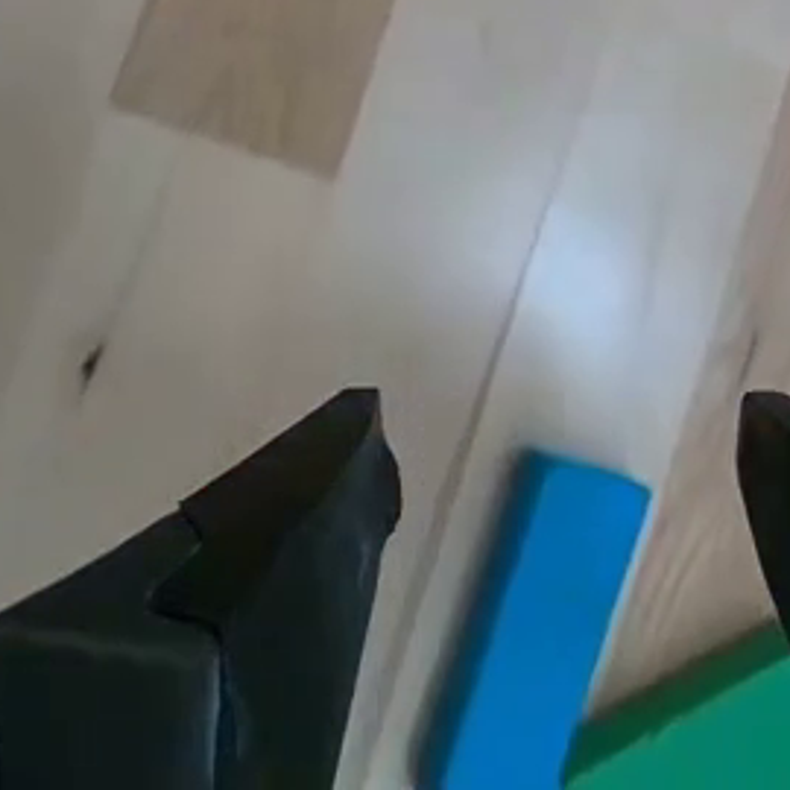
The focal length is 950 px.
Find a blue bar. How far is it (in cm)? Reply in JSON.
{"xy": [539, 612], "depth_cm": 18.4}
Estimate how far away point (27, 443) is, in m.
0.179
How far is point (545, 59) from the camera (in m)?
0.199
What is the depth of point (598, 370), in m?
0.201
